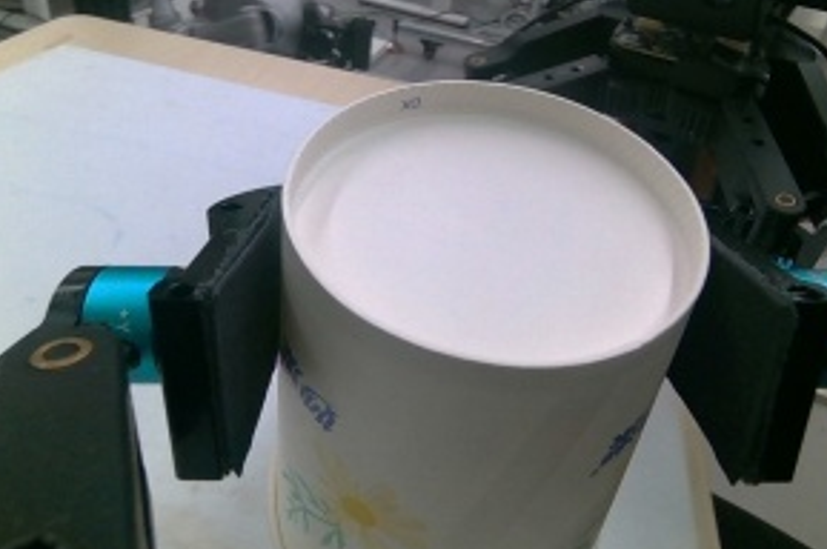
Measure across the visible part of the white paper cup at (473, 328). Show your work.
Actual size ≈ 5.2 cm
Edge pixels: (285, 321), (676, 337)
Size in pixels = √((676 - 285)² + (337 - 321)²) = 391 px
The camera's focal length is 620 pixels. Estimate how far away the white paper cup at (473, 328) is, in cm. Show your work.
Depth = focal length × actual size / size in pixels = 620 × 5.2 / 391 = 8.2 cm
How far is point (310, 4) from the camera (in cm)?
194.9
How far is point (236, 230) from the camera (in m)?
0.088
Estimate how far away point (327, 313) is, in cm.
7.9
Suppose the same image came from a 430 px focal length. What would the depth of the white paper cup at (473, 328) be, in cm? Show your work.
Depth = focal length × actual size / size in pixels = 430 × 5.2 / 391 = 5.7 cm
